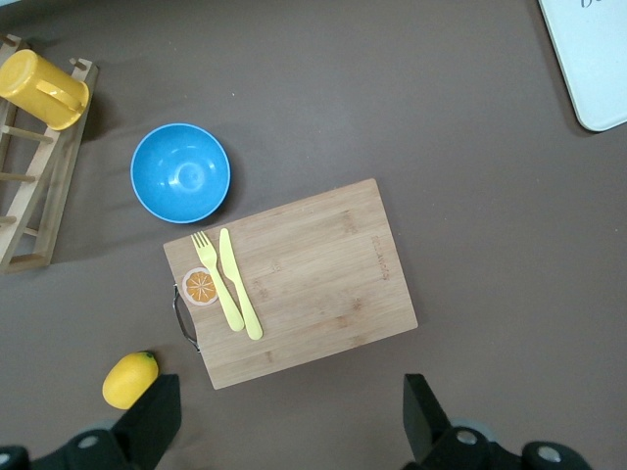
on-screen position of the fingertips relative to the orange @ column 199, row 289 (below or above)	below
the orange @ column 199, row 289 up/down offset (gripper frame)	down: 4.6 cm
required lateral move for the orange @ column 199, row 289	left
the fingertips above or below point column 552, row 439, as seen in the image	above
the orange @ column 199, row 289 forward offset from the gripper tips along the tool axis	39.1 cm
